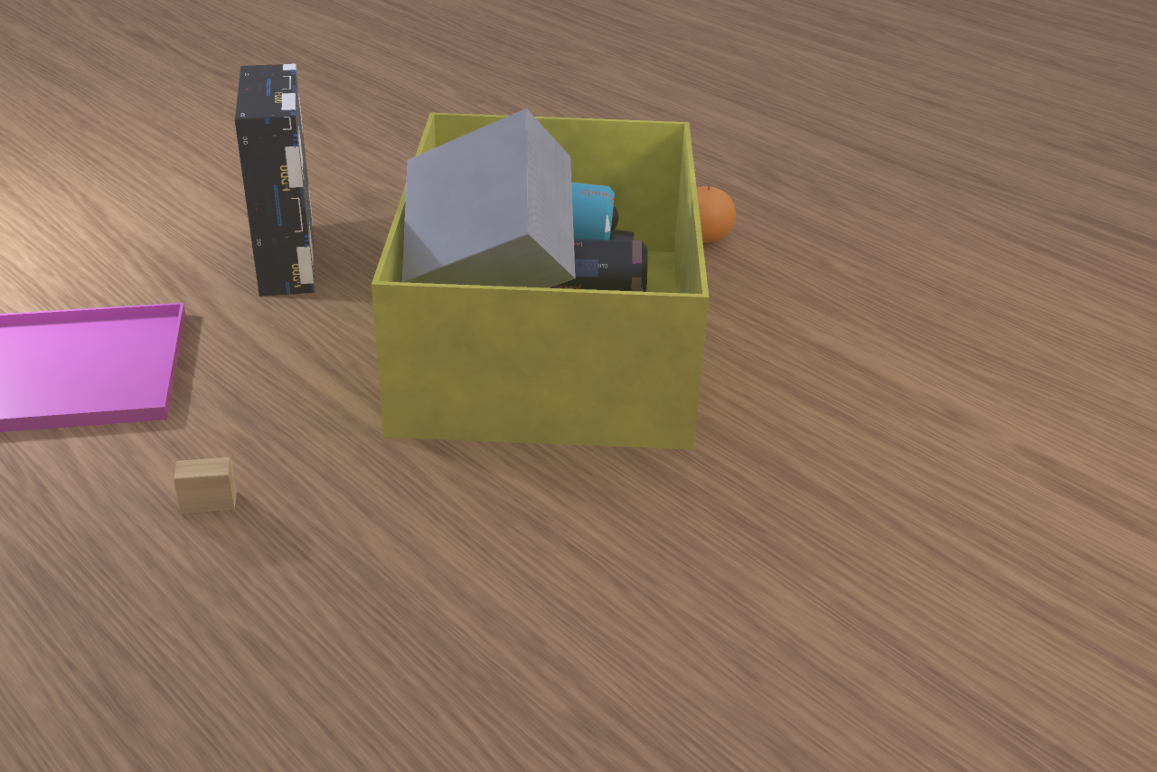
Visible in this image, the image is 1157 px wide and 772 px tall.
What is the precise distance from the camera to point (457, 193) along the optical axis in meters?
1.169

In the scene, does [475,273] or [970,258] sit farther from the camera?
[970,258]

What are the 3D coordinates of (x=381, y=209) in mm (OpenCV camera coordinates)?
(-255, -229, 1585)

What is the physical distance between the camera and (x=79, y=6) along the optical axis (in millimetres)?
2222

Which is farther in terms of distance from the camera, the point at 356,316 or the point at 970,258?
the point at 970,258

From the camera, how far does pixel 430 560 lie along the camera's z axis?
3.419 feet

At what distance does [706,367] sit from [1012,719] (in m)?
0.505

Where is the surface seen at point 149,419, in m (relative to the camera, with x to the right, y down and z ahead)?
(-0.419, 0.033, 1.193)

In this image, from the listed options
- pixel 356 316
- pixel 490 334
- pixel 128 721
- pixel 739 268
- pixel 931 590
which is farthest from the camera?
pixel 739 268

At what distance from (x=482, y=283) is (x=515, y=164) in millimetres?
116

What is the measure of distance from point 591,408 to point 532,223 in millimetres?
182

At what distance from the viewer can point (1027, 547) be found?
1076 millimetres

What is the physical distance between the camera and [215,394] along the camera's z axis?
1.234 m

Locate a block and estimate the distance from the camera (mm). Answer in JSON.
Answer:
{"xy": [205, 484], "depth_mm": 1067}

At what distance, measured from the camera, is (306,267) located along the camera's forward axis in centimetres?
138.4

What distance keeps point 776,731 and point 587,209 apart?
23.17 inches

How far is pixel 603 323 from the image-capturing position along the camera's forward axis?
1.102m

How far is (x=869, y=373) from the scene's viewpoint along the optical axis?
1.297m
